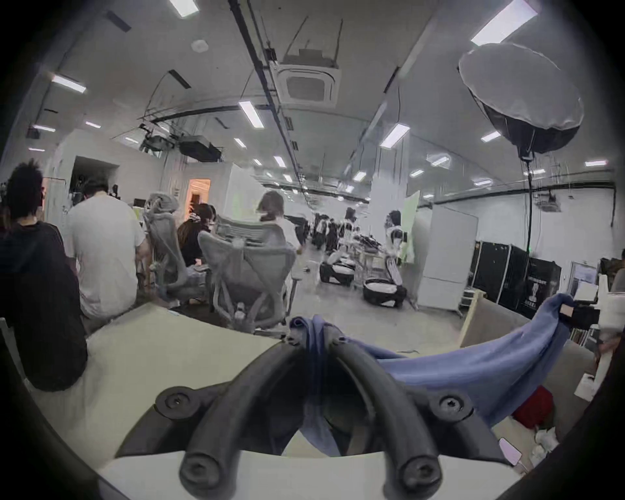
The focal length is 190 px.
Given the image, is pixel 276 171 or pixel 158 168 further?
pixel 276 171

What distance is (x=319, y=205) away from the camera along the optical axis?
7230 millimetres

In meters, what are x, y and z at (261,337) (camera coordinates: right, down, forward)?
(-0.258, 0.434, 0.838)

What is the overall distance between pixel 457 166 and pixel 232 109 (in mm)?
7928

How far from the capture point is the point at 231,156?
6113 millimetres

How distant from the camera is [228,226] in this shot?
2.569ft

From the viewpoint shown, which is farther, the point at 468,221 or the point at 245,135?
the point at 245,135

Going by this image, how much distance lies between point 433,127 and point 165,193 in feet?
22.20

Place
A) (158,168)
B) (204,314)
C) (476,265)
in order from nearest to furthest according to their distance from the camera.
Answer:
1. (204,314)
2. (476,265)
3. (158,168)

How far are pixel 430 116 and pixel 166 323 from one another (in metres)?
6.67

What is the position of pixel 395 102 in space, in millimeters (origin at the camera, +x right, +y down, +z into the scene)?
(2242, -4027, 3653)

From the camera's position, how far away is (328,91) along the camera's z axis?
2200mm

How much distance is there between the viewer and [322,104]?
101.99 inches

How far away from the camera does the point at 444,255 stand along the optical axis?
262.2cm

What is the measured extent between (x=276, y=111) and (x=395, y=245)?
3.86m

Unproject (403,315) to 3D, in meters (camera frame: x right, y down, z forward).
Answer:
(1.380, 0.991, 2.514)

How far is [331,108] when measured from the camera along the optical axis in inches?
182.49

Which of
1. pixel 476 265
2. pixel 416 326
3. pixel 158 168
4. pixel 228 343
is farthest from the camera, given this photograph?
pixel 158 168

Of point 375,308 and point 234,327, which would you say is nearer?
point 234,327

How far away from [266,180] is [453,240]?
272.26 inches

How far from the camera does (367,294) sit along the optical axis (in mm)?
2872

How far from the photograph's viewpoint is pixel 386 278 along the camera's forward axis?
3.33 meters

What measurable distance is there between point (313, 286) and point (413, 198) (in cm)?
266.1
